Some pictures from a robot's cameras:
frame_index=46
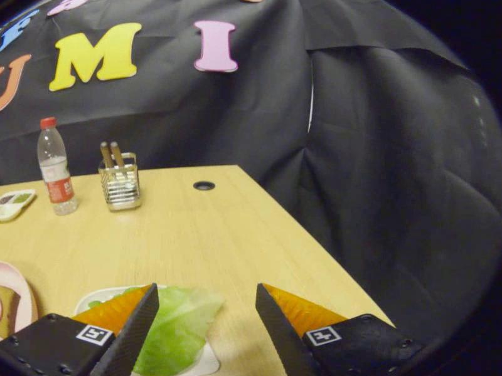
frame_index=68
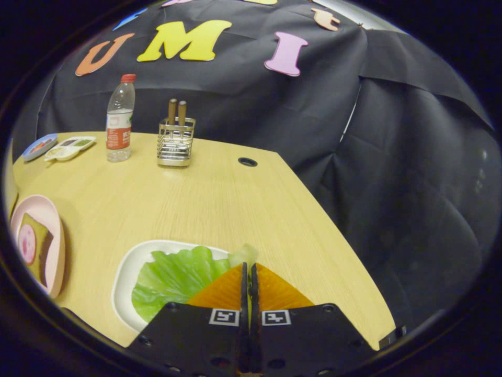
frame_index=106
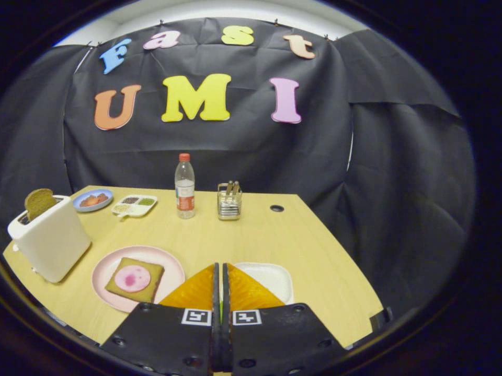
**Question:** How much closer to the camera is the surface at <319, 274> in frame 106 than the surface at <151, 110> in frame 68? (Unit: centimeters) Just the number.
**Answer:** 21.2

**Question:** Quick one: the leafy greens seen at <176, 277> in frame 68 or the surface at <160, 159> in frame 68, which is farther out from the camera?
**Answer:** surface at <160, 159> in frame 68

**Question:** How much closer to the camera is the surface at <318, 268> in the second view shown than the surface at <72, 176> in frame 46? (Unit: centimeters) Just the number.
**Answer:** 33.3

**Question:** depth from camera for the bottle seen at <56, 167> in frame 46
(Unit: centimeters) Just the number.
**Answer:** 24.5

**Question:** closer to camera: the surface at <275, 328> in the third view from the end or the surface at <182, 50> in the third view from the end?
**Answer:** surface at <275, 328> in the third view from the end

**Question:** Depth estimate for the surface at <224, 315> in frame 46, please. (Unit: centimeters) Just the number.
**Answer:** 18.0

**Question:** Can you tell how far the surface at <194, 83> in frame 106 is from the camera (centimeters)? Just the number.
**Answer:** 66.1

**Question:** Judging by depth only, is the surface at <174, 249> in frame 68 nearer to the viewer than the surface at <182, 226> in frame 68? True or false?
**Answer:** True

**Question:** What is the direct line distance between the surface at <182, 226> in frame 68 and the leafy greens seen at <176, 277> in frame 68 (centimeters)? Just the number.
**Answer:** 9.2

